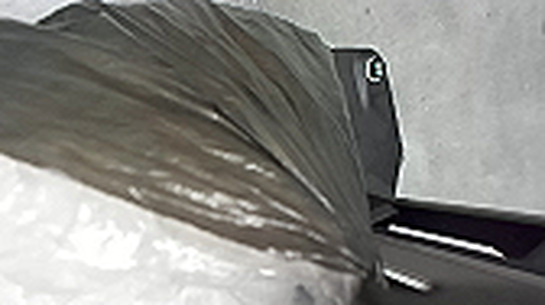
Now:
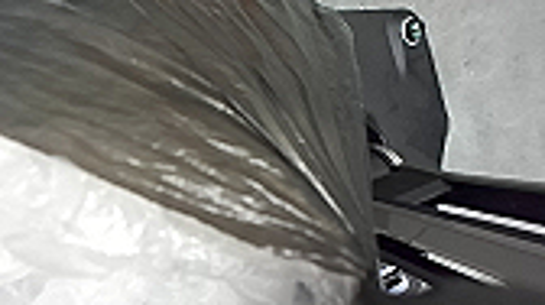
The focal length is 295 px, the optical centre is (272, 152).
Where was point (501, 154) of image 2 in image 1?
[448, 180]
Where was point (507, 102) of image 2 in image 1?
[455, 134]
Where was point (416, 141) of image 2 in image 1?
[375, 168]
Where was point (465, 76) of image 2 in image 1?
[420, 110]
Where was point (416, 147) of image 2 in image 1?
[374, 174]
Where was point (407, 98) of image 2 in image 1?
[368, 130]
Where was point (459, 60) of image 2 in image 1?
[415, 96]
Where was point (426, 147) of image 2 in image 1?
[383, 174]
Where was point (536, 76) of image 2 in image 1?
[480, 113]
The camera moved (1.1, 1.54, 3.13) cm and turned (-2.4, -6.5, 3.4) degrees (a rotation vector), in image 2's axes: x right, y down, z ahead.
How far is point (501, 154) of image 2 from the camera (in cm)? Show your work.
Match in image 1: (448, 180)
Lens distortion: small
With the camera's turn undone = (448, 180) rotated by (2.4, 6.5, -3.4) degrees = (497, 157)
Disparity in x = 497 - 501 = -4 px, too small to triangulate
Depth: about 122.1 cm
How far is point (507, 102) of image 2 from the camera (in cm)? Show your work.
Match in image 1: (455, 134)
Lens distortion: small
With the camera's turn undone = (455, 134) rotated by (2.4, 6.5, -3.4) degrees = (504, 107)
Disparity in y = 107 - 102 = 5 px, too small to triangulate
Depth: about 121.6 cm
